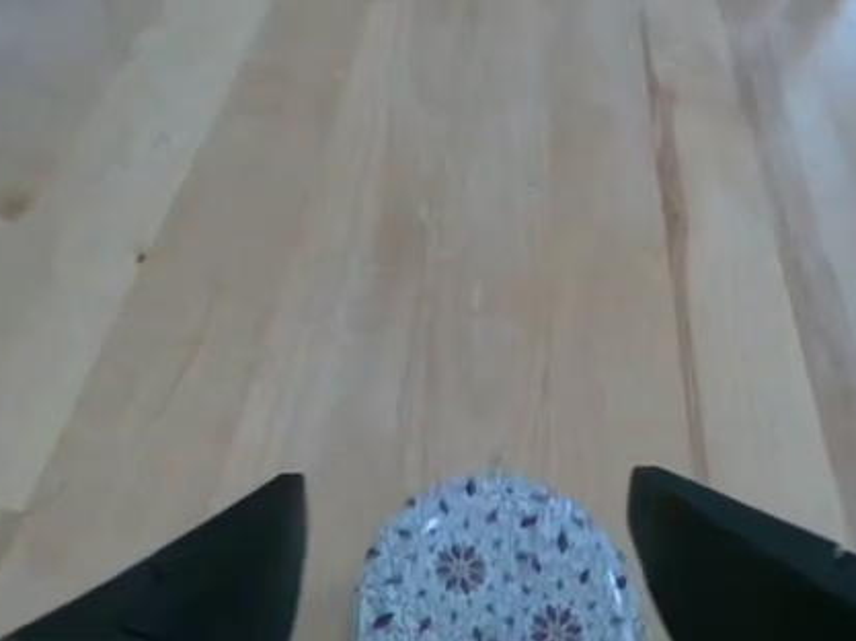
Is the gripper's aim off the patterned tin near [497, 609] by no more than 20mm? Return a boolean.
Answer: False
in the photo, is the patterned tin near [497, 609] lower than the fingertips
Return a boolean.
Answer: True
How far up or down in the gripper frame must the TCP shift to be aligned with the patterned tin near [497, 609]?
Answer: 36mm down
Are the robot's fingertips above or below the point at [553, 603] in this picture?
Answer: Above
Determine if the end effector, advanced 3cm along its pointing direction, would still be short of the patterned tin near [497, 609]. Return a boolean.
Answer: False
